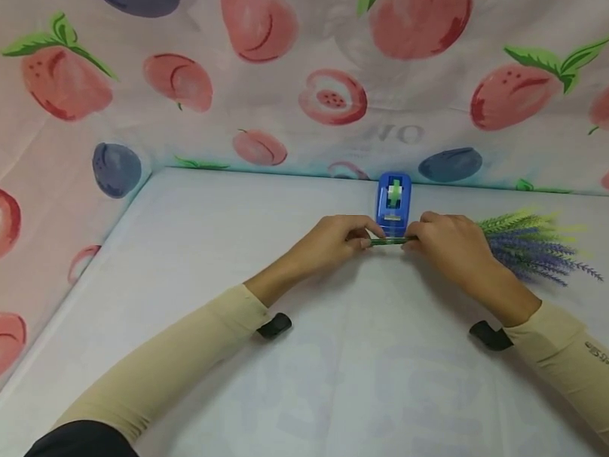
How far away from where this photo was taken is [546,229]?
0.47 metres

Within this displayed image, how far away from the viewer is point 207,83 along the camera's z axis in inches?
20.80

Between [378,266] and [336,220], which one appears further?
[378,266]

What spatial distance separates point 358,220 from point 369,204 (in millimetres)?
138

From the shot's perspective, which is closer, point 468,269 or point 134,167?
point 468,269

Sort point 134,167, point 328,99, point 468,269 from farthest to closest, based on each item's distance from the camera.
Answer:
point 134,167 > point 328,99 > point 468,269

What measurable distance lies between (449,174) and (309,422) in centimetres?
47.1

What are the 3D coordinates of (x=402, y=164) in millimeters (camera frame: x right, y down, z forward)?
(166, -121, 601)

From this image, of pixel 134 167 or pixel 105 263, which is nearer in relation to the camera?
pixel 105 263

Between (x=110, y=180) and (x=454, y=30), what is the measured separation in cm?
56.7

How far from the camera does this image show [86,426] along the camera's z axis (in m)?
0.33

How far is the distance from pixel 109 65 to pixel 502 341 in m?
0.64

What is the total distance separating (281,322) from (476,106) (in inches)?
15.95

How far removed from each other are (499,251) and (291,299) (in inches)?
11.67

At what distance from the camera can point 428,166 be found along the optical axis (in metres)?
0.59

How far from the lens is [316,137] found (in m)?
0.59

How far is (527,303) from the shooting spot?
363 mm

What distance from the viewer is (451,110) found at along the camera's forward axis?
0.48m

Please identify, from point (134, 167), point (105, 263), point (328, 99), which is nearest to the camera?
point (328, 99)

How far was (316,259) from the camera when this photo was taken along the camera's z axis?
450 mm

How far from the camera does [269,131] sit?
59.8cm

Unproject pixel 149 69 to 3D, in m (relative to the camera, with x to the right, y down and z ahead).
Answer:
(-0.208, -0.241, 0.525)

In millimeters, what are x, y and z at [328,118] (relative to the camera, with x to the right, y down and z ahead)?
(38, -183, 544)
